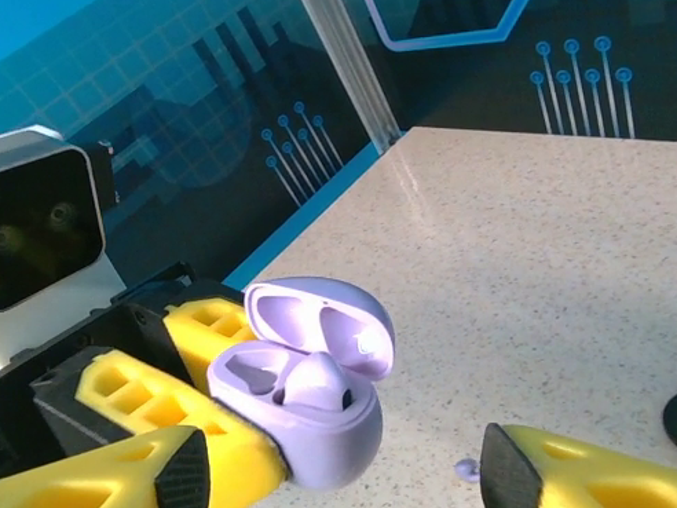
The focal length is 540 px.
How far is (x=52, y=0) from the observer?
0.644 m

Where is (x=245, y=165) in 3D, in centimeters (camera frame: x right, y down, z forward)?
(-14.6, -13.8, 84.6)

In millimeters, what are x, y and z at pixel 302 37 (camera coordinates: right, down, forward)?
(-58, -345, 857)

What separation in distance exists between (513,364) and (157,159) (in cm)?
54.7

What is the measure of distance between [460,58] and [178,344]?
69.9cm

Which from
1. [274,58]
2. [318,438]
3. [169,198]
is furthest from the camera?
[274,58]

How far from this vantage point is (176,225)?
2.615 feet

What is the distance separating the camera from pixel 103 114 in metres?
0.704

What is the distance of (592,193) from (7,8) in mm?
708

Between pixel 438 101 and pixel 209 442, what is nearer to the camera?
pixel 209 442

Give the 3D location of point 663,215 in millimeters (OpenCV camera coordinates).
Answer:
(329, -39, 542)

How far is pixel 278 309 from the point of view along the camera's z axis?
14.8 cm

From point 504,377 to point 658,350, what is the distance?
127 mm

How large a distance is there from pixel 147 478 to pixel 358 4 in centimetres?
86.8

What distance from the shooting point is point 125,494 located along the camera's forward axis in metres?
0.066

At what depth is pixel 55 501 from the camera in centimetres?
7.0

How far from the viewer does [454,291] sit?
0.597 meters

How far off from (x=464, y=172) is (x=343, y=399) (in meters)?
0.673

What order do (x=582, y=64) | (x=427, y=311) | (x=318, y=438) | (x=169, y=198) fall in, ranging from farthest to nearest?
(x=169, y=198), (x=582, y=64), (x=427, y=311), (x=318, y=438)

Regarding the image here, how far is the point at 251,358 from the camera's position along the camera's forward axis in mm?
145

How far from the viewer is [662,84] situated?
58.3 centimetres

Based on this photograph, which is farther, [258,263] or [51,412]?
[258,263]

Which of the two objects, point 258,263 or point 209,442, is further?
point 258,263
